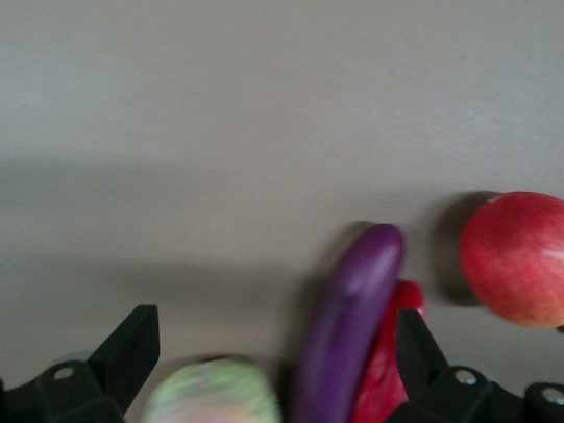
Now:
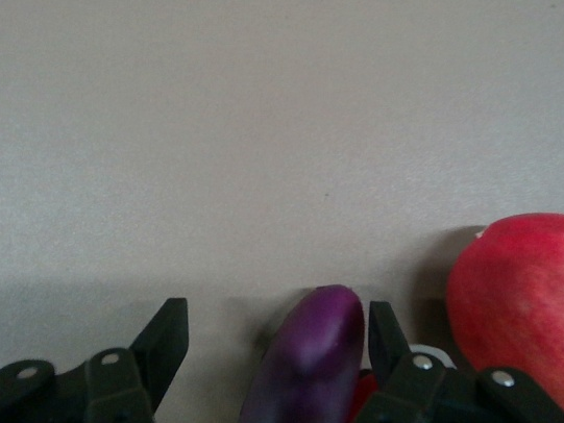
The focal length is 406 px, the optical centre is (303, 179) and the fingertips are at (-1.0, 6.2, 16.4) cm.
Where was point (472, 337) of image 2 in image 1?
[476, 269]
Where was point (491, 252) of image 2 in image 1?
[498, 218]
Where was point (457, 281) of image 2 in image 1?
[470, 232]
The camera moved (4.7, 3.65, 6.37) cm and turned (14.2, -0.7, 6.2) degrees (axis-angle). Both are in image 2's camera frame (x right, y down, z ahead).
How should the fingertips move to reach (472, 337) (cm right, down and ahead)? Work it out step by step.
Same point in image 1: (476, 269)
Lens distortion: small
Without the rotation = (476, 269) rotated by (-14.2, 0.7, -6.2) degrees = (512, 362)
Shift in x = 512 - 472 = 40 px
Pixels from centre = 512 - 303 = 209 px
Depth = (focal length * move right - pixels from centre * move ahead) / shift = (406 * 4.7 - 209 * 6.37) / 40 = (1908.2 - 1331.33) / 40 = 576.87 / 40 = 14.4 cm
Right of the camera = (x - centre x) * depth / focal length = (472 - 303) * 14.4 / 406 = 6.0 cm
Down from the camera = (y - centre y) * depth / focal length = (337 - 179) * 14.4 / 406 = 5.6 cm
Offset = (right, down, depth) - fingertips = (6.0, 5.6, 14.4) - (-1.0, 6.2, 16.4) = (7.0, -0.6, -2.0) cm
Between the fingers? no
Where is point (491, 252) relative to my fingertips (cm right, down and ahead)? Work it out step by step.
Same point in image 1: (498, 218)
Lens distortion: small
Without the rotation = (498, 218) rotated by (-14.2, 0.7, -6.2) degrees = (523, 301)
Shift in y = 301 - 252 = 49 px
Pixels from centre = 301 - 179 = 122 px
Depth = (focal length * move down - pixels from centre * move ahead) / shift = (406 * 3.65 - 122 * 6.37) / 49 = (1481.9 - 777.14) / 49 = 704.76 / 49 = 14.4 cm
Right of the camera = (x - centre x) * depth / focal length = (491 - 303) * 14.4 / 406 = 6.7 cm
Down from the camera = (y - centre y) * depth / focal length = (252 - 179) * 14.4 / 406 = 2.6 cm
Offset = (right, down, depth) - fingertips = (6.7, 2.6, 14.4) - (-1.0, 6.2, 16.4) = (7.7, -3.6, -2.0) cm
Between the fingers? no
